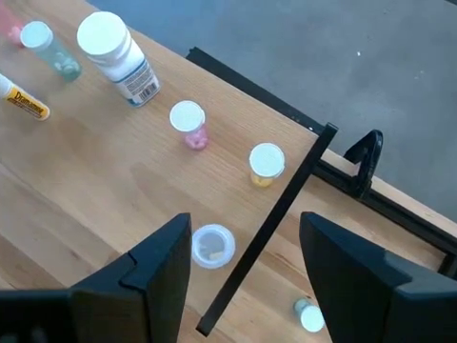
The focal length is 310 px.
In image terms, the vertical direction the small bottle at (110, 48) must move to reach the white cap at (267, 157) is down.
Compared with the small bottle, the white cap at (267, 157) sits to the right in the photo.
